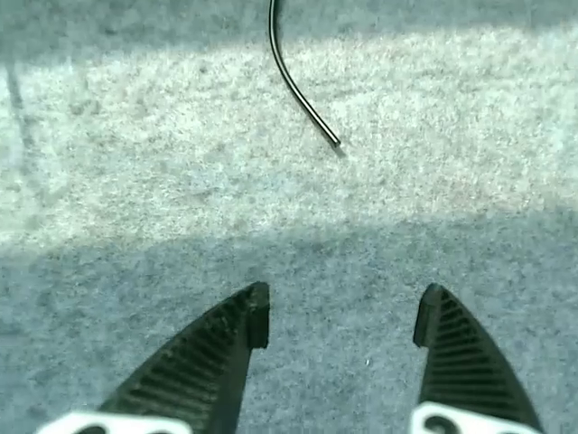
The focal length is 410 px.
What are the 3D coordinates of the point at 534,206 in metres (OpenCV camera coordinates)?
(0.108, -0.005, 0.188)

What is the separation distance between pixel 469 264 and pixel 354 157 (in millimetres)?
71

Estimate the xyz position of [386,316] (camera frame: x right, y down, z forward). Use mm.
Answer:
(38, 44, 182)

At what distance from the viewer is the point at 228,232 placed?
0.584ft

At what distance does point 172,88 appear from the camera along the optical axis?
17.9 centimetres

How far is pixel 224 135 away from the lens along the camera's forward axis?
0.588 ft

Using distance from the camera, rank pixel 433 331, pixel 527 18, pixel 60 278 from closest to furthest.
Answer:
pixel 433 331
pixel 60 278
pixel 527 18

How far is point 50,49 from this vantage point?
0.578 ft

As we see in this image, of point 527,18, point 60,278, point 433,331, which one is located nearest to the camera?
point 433,331

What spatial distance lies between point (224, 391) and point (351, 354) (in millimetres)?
104

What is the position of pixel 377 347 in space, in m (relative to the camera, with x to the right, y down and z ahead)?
(0.034, 0.058, 0.181)

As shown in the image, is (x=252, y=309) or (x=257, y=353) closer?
(x=252, y=309)

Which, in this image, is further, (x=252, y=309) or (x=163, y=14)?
(x=163, y=14)

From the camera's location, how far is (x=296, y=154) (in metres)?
0.181

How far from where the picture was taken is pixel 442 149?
0.186 m

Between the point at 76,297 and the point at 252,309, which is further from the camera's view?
the point at 76,297

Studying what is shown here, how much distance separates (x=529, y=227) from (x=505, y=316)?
42 mm

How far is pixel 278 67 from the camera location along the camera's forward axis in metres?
0.183

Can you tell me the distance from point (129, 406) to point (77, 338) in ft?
0.364

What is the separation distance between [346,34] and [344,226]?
8.7 centimetres

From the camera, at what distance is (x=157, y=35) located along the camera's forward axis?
180mm

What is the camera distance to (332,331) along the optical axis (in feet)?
0.590

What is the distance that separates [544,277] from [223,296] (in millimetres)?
146
